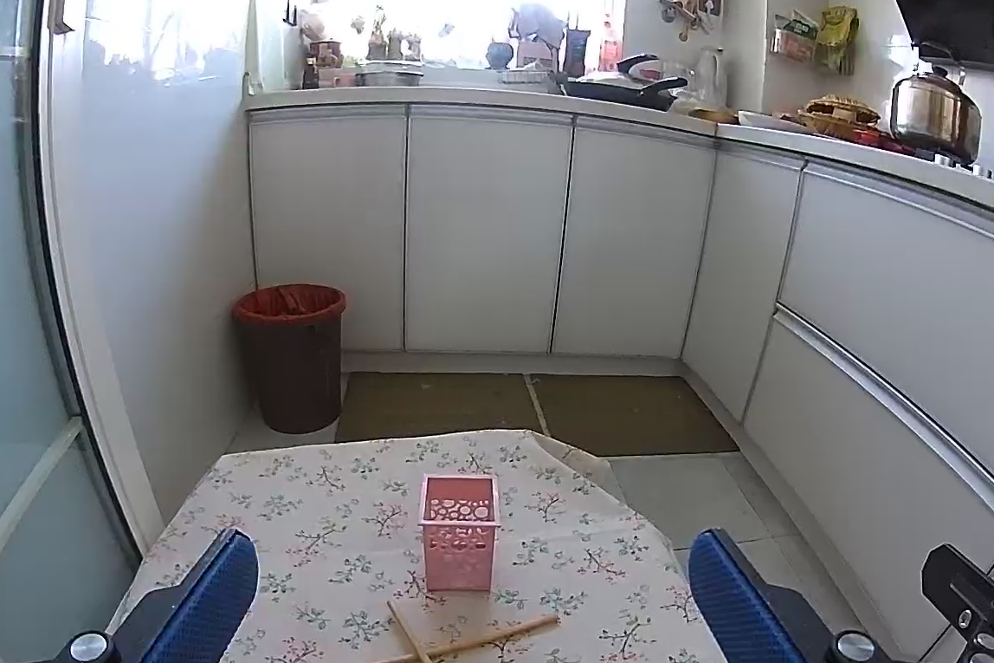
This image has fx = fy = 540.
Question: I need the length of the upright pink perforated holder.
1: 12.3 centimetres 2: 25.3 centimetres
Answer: 1

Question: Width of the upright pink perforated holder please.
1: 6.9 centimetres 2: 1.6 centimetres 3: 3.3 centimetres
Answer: 1

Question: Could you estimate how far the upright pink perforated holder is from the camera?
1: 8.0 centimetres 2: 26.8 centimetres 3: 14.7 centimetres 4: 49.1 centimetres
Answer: 4

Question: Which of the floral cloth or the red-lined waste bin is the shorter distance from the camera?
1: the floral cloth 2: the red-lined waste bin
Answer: 1

